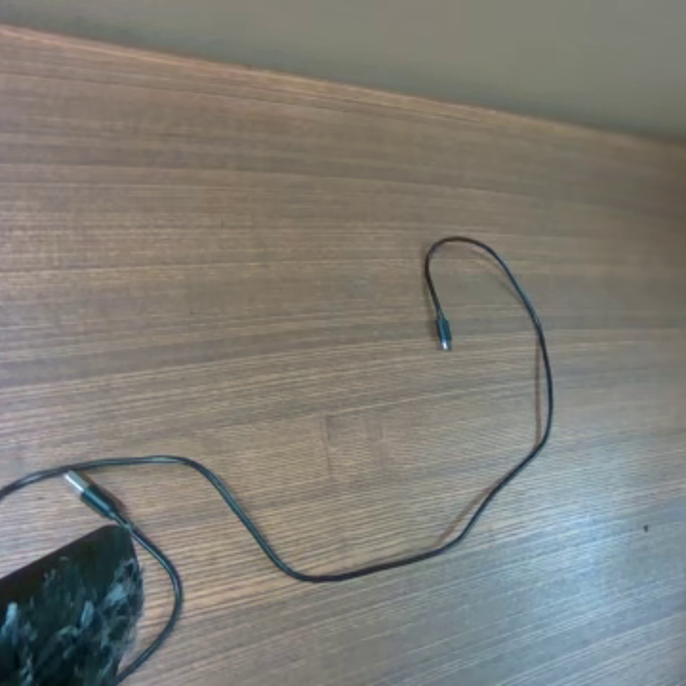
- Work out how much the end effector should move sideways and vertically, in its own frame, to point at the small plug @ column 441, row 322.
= 4 millimetres to the right, then 117 millimetres down.
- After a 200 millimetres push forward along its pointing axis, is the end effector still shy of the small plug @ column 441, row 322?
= Yes.
